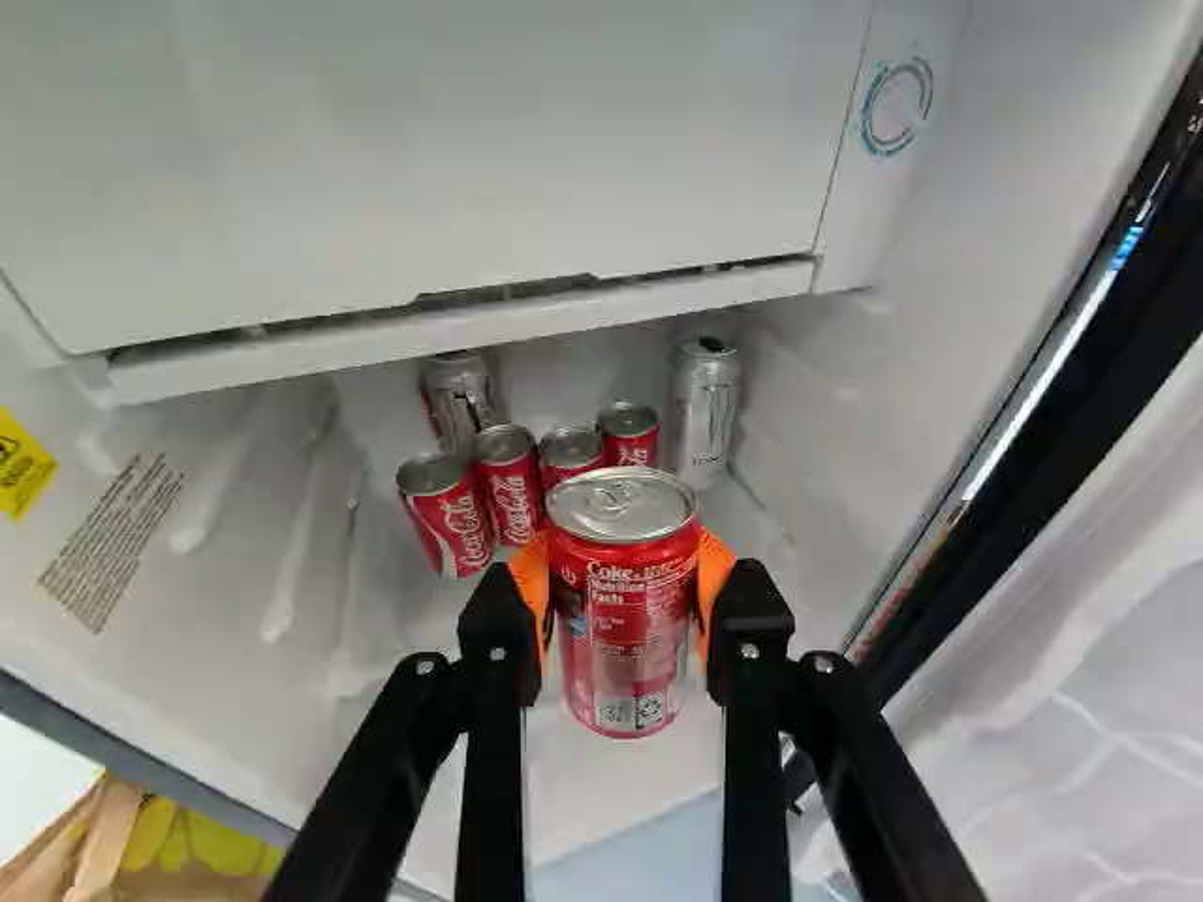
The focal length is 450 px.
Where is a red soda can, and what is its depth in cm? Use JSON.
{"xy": [508, 461], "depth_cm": 34.2}
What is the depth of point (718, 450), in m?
0.44
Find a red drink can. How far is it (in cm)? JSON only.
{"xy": [570, 450], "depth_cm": 35.6}
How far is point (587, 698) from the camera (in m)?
0.18
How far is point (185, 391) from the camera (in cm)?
18.3
